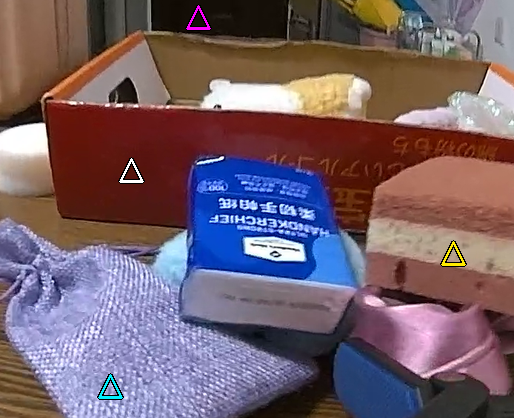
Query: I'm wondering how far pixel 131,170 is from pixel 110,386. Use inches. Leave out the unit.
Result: 6.2
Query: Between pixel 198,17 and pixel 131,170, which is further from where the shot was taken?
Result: pixel 198,17
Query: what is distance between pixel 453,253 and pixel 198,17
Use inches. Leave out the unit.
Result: 188.3
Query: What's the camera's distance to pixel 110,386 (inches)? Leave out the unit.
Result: 5.8
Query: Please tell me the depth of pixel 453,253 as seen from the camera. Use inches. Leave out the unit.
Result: 6.3
